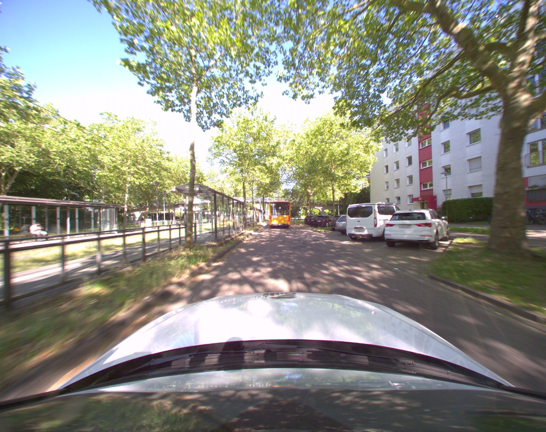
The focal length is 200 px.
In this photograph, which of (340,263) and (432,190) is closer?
(340,263)

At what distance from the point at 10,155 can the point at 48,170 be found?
42.4 ft

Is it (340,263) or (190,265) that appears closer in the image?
(190,265)

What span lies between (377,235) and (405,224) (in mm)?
2429

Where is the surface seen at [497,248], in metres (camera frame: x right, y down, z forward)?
(5.84, 0.88, 5.41)

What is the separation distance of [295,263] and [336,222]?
360 inches

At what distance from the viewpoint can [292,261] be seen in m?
6.80

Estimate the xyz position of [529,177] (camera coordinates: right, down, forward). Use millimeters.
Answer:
(20687, -2995, 16707)

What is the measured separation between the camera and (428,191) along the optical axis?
26337mm

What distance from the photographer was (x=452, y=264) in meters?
5.26

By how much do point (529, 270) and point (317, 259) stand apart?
4.87 m

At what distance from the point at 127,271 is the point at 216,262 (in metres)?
2.55

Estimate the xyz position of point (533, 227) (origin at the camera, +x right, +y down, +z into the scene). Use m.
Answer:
(15.41, 0.74, 12.28)

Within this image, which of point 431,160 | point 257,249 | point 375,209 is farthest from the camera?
point 431,160

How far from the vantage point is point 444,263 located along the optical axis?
5.42 meters

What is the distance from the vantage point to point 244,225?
1767 cm

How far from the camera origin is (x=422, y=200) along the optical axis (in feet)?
86.2

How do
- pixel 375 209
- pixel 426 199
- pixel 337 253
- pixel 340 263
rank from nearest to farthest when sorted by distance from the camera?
pixel 340 263, pixel 337 253, pixel 375 209, pixel 426 199

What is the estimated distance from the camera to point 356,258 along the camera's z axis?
23.7 ft

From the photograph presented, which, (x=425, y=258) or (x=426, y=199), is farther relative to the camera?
(x=426, y=199)

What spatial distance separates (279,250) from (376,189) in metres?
34.2

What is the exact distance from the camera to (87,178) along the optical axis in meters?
27.5

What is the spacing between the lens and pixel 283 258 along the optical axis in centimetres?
722
